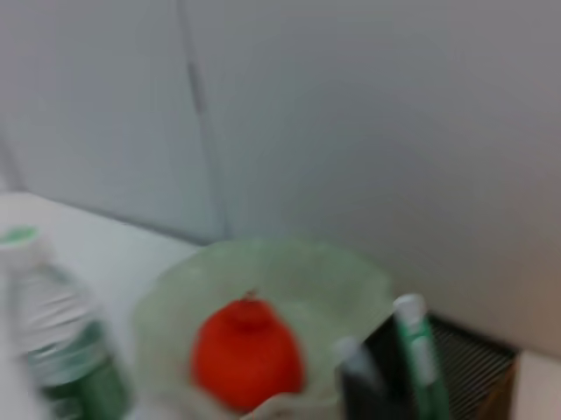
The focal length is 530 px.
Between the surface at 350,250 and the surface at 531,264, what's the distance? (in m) 0.161 m
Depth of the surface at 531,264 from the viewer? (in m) 0.410 m
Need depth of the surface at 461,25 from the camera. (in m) 0.353 m
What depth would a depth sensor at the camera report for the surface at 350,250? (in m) 0.509 m
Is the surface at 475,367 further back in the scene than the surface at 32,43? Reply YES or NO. NO
